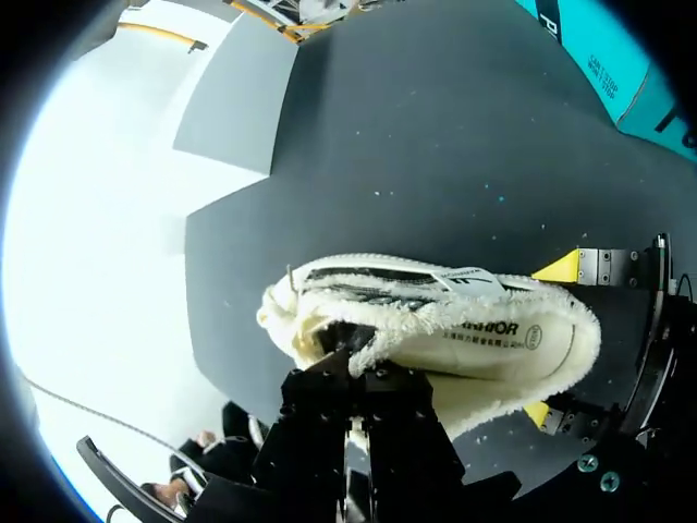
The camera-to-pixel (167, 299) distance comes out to 38.6 inches.
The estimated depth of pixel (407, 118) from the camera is 7.0 inches.
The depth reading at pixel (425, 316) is 3.0 inches.
